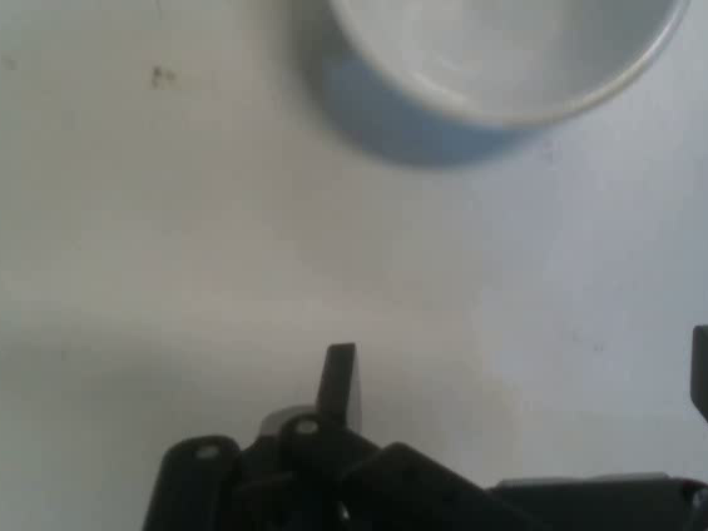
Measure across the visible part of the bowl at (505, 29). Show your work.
Real span ≈ 13.4 cm
Edge pixels: (342, 28), (674, 28)
Span in the image = 674 - 342 = 332 px
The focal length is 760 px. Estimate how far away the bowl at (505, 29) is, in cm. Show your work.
Depth = focal length × real span / span in the image = 760 × 13.4 / 332 = 30.7 cm
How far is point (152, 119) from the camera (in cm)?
34.2
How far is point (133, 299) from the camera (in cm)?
34.2
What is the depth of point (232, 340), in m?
0.342
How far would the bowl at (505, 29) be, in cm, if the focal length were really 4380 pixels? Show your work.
Depth = focal length × real span / span in the image = 4380 × 13.4 / 332 = 176.8 cm
